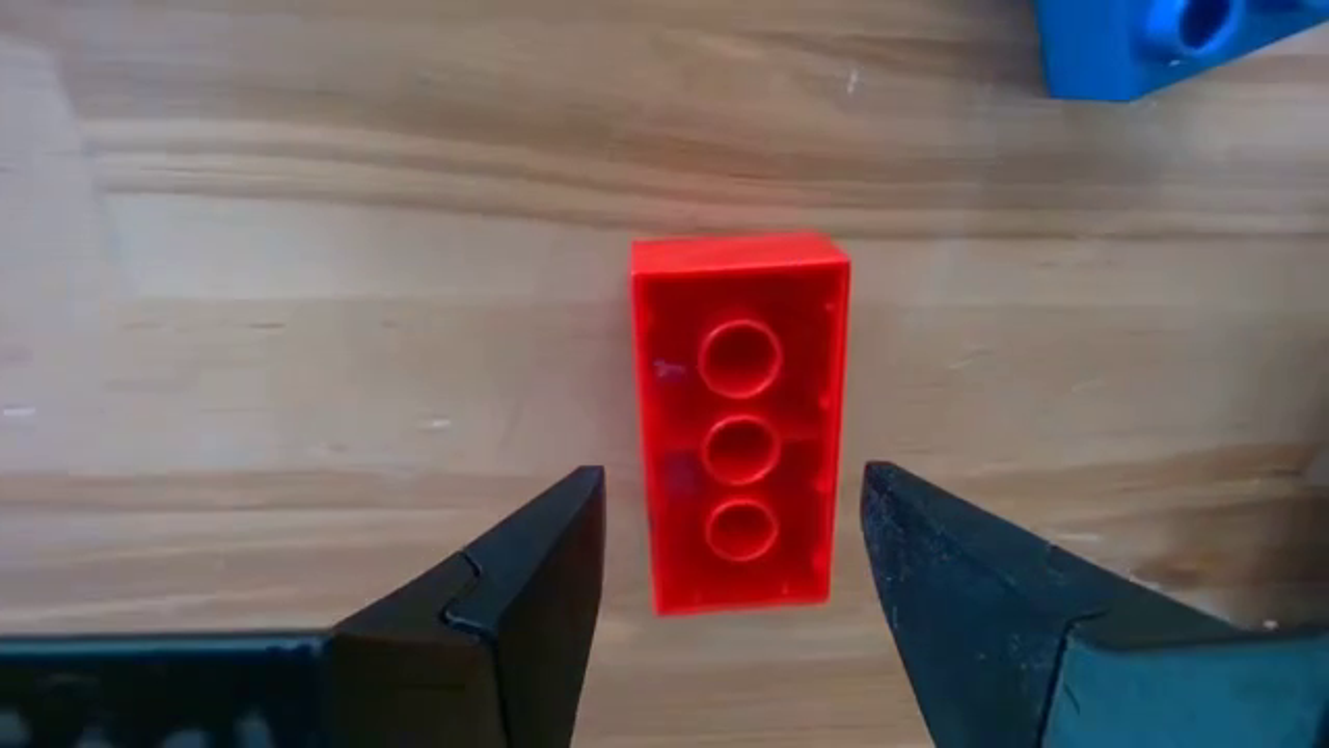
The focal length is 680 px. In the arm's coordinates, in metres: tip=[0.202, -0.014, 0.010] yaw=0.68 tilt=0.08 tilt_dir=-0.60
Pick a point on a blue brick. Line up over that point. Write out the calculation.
Blue brick: at (1174, 42)
Where the gripper would land: (742, 487)
Gap right in the image ≈ 0.056 m
Gap up in the image ≈ 0.066 m
Image right, in the arm's axes = (cos(yaw), sin(yaw)) = (cos(0.68), sin(0.68)) = (0.778, 0.629)
Image up, in the arm's axes = (-sin(yaw), cos(yaw)) = (-0.629, 0.778)
Move = gap right * image right + gap up * image up = 0.056 * (0.778, 0.629) + 0.066 * (-0.629, 0.778) = (0.002, 0.087) m
Goal = tip + move = (0.202, -0.014) + (0.002, 0.087) = (0.204, 0.073) m
Length of the move = sqrt(0.002^2 + 0.087^2) = 0.087 m
Lined up already (within 0.02 m)? 0.087 >= 0.02, so no
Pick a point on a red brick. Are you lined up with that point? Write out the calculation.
Red brick: at (740, 416)
Where the gripper would land: (742, 487)
Gap right in the image ≈ -0.001 m
Gap up in the image ≈ 0.013 m
Image right, in the arm's axes = (cos(yaw), sin(yaw)) = (cos(0.68), sin(0.68)) = (0.778, 0.629)
Image up, in the arm's axes = (-sin(yaw), cos(yaw)) = (-0.629, 0.778)
Move = gap right * image right + gap up * image up = -0.001 * (0.778, 0.629) + 0.013 * (-0.629, 0.778) = (-0.009, 0.009) m
Goal = tip + move = (0.202, -0.014) + (-0.009, 0.009) = (0.193, -0.005) m
Length of the move = sqrt((-0.009)^2 + 0.009^2) = 0.013 m
Lined up (within 0.02 m)? 0.013 < 0.02, so yes
